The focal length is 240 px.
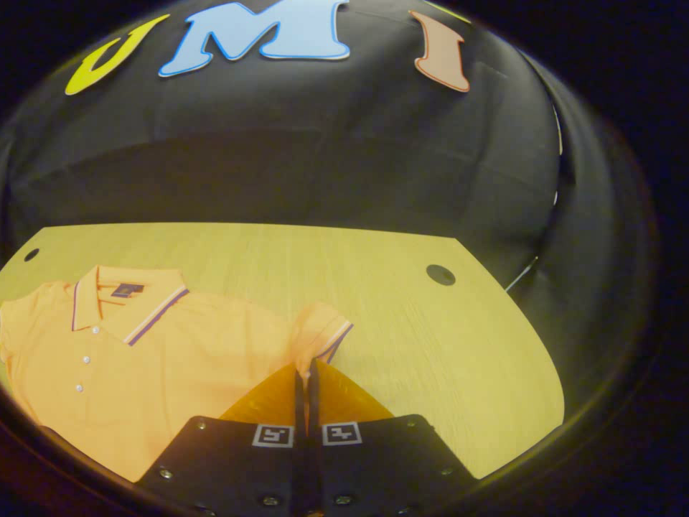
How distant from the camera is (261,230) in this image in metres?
0.359

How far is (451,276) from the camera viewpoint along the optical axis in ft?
1.112

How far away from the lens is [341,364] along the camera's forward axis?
0.179 m

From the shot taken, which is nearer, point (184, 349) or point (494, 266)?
point (184, 349)

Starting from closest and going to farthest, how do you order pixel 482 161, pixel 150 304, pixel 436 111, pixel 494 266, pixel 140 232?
pixel 150 304, pixel 140 232, pixel 436 111, pixel 482 161, pixel 494 266

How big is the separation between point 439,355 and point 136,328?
31.0 centimetres

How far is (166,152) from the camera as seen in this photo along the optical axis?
0.262 meters

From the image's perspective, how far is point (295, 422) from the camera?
0.070m

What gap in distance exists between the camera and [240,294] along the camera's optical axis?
22.7 cm

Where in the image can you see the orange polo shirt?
(145, 359)

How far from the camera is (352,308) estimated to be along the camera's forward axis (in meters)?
0.243

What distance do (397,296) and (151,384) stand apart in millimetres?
283

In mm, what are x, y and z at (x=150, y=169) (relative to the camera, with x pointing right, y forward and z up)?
(-331, 266, 188)

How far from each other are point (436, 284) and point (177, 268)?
35.3cm

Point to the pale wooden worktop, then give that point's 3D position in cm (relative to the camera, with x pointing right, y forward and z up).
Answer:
[433,337], at (10.0, 22.2, -9.4)

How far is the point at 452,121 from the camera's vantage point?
1.101 feet

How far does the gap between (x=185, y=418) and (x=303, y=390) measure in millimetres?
110

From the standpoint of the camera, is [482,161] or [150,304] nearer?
[150,304]

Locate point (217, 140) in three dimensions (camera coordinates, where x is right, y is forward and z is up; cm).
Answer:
(-19.2, 28.2, 22.1)
